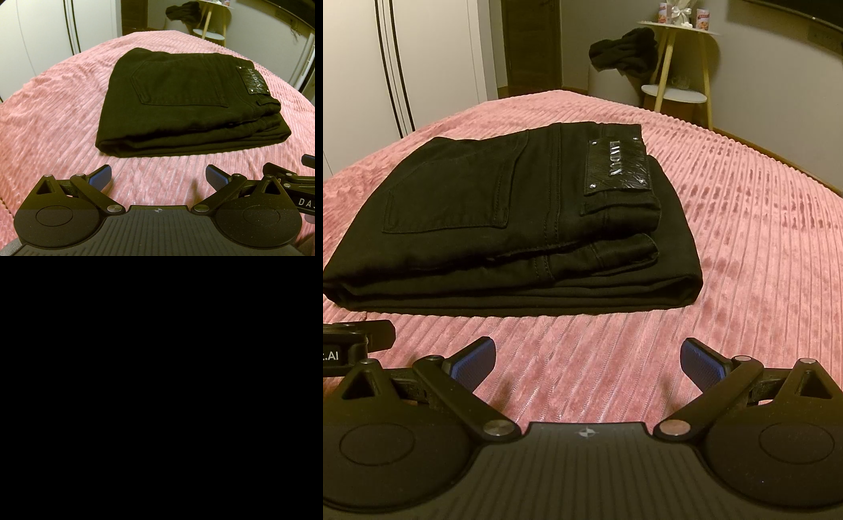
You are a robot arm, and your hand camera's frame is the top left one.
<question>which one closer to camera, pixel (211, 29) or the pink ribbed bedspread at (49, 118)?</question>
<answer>That would be the pink ribbed bedspread at (49, 118).</answer>
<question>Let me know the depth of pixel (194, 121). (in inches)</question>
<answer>Looks like 7.1 inches.</answer>
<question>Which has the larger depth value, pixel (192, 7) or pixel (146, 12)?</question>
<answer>Pixel (146, 12).</answer>
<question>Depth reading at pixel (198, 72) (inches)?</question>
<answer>9.7 inches from the camera.</answer>
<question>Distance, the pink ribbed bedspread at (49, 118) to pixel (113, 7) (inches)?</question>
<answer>51.8 inches</answer>
